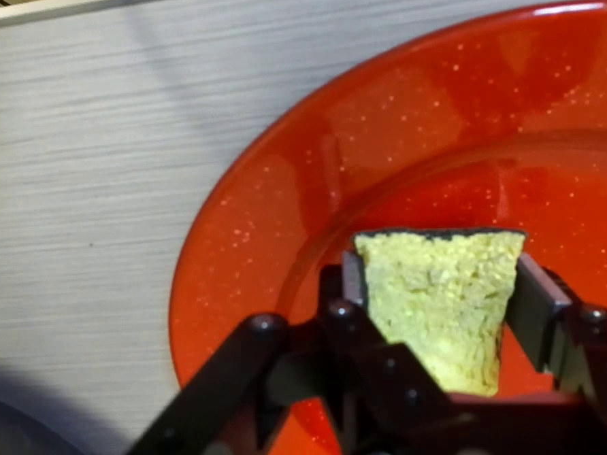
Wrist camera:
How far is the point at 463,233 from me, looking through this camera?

about 15.0 centimeters

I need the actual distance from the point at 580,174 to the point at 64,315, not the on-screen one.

about 20.8 centimeters

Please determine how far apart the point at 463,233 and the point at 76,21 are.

about 13.2 centimeters

